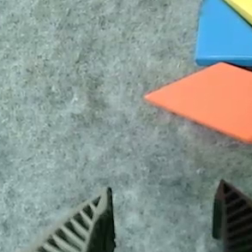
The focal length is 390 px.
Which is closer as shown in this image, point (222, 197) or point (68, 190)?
point (222, 197)

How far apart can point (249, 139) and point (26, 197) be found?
3.86 inches

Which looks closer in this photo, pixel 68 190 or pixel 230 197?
pixel 230 197

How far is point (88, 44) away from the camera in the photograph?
17.6 centimetres

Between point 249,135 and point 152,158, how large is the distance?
40 millimetres

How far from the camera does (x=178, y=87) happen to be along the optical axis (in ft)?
0.473

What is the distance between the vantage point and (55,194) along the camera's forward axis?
0.548 ft

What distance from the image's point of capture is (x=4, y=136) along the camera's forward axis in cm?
18.2

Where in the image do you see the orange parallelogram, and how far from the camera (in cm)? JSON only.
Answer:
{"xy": [246, 102], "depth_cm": 13.3}

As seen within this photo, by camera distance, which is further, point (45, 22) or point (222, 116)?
point (45, 22)

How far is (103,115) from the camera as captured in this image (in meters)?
0.166

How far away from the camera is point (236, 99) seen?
0.442 ft

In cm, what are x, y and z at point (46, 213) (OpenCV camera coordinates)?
(-3.4, 3.7, 16.7)

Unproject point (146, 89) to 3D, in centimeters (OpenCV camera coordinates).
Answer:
(0.8, -1.5, 16.1)

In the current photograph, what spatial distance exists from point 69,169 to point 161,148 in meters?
0.041

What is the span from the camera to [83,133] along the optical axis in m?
0.168

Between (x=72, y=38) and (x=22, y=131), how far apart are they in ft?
0.157

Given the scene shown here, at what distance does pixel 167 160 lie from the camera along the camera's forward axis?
15.2 cm
